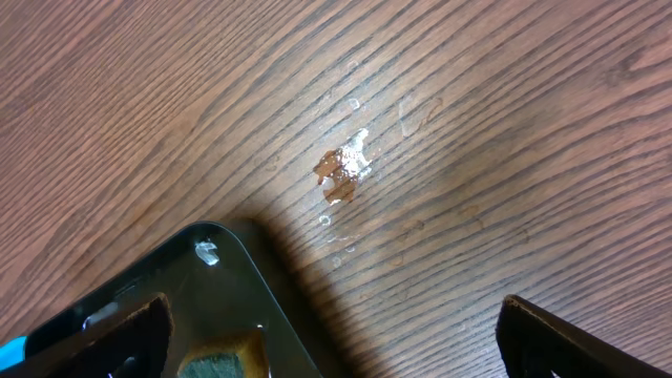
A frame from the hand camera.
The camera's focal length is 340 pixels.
[INFO] lateral correction for the small orange-brown stain located at (339, 176): 0.3 centimeters right
